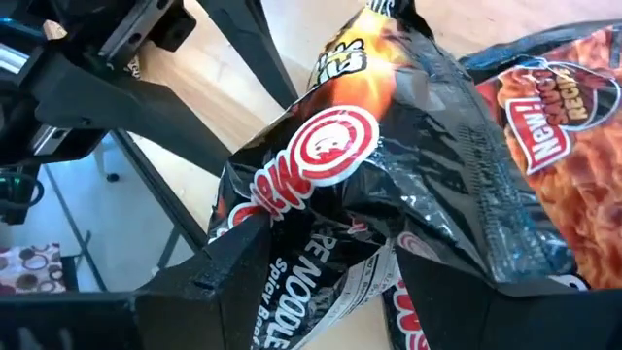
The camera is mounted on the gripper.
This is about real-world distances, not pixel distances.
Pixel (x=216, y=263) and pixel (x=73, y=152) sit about 0.14 m from each other.
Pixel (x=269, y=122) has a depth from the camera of 0.21 m.
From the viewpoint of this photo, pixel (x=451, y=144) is 0.08 m away.
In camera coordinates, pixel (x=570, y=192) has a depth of 0.09 m.
